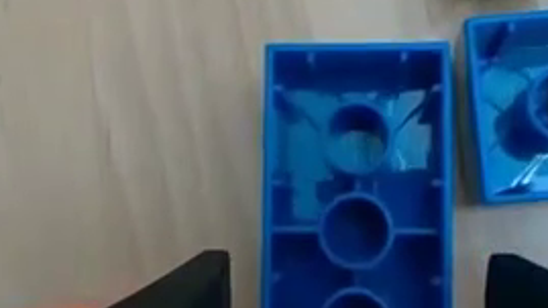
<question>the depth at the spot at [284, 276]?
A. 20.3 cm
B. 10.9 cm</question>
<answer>B</answer>
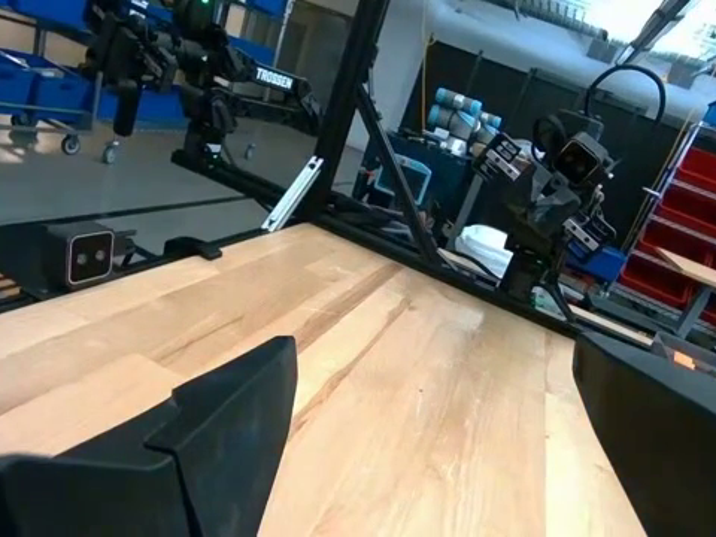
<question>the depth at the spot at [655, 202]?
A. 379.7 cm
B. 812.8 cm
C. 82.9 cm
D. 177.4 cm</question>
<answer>A</answer>
